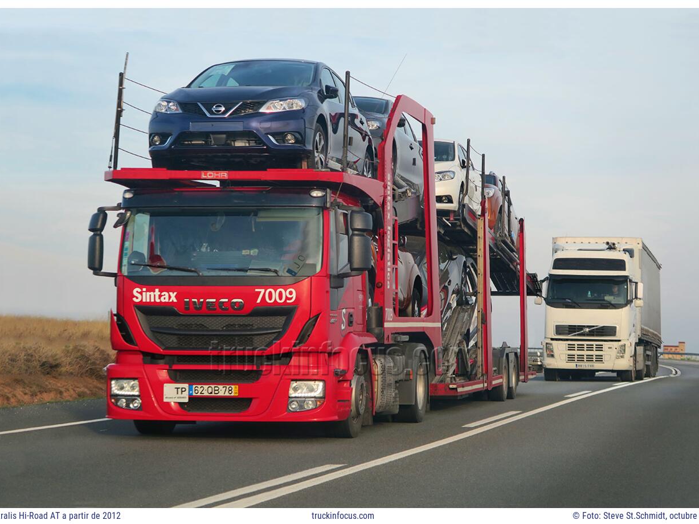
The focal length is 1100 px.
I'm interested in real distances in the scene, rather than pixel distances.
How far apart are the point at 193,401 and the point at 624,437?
5.05 m

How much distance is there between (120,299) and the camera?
11665 millimetres

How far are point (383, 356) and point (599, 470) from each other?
4019mm

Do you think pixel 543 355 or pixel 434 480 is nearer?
pixel 434 480

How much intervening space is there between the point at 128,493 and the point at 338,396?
13.1 ft

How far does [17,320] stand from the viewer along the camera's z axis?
124ft

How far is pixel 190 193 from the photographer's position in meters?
11.9

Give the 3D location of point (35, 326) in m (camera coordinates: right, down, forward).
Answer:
(-10.23, 2.11, 35.91)

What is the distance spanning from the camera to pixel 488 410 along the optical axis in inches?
688

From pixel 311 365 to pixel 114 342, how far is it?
7.01 feet

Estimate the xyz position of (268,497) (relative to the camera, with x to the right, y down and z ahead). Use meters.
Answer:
(-0.57, 1.67, 7.82)

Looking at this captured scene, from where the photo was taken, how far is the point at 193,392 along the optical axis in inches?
450

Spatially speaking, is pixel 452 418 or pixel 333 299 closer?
pixel 333 299

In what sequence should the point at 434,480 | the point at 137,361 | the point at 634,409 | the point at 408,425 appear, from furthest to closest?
the point at 634,409
the point at 408,425
the point at 137,361
the point at 434,480

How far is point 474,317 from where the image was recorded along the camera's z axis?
18372mm

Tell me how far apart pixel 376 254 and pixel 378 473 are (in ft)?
14.3

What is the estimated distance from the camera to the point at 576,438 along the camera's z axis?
12.7 m

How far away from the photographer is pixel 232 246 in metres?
11.6

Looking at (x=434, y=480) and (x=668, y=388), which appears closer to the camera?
(x=434, y=480)

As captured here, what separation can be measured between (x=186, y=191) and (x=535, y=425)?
5.71 m

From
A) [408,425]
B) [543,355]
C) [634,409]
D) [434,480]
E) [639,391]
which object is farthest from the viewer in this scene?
[543,355]

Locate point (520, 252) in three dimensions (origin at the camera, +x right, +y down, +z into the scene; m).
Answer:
(3.52, -0.19, 22.66)

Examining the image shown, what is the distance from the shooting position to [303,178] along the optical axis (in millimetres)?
11568
